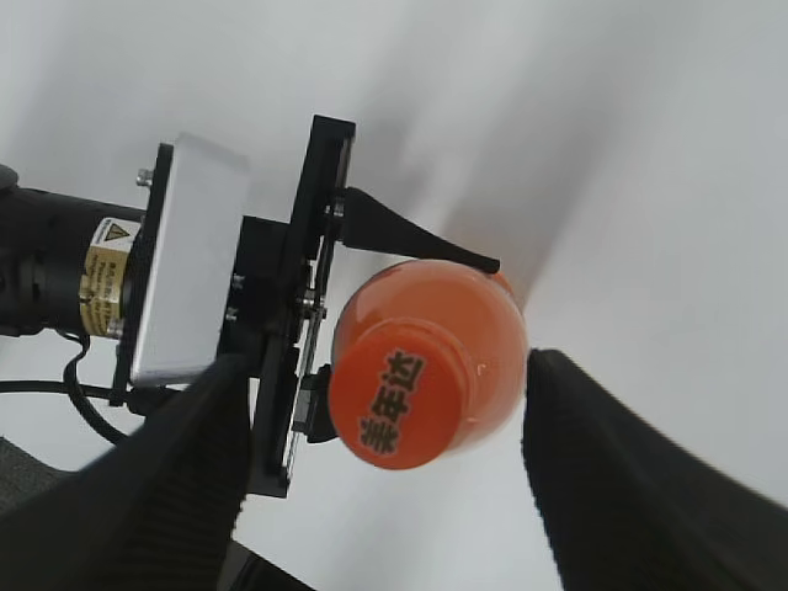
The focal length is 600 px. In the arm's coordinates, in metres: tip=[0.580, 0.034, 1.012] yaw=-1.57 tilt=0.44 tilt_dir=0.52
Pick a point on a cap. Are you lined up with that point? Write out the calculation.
Cap: at (397, 402)
Going straight down, the gripper lands at: (396, 393)
Offset right in the picture ≈ 0.000 m
Offset up in the picture ≈ -0.002 m
Picture right, in the arm's axes = (cos(yaw), sin(yaw)) = (cos(-1.57), sin(-1.57)) = (0.001, -1.000)
Picture up, in the arm's axes = (-sin(yaw), cos(yaw)) = (1.000, 0.001)
Move = offset right * picture right + offset up * picture up = 0.000 * (0.001, -1.000) + (-0.002) * (1.000, 0.001) = (-0.002, 0.000) m
Goal = tip + move = (0.580, 0.034) + (-0.002, 0.000) = (0.578, 0.034) m
Distance to move = sqrt((-0.002)^2 + 0.000^2) = 0.002 m
Lined up (within 0.02 m)? 0.002 < 0.02, so yes
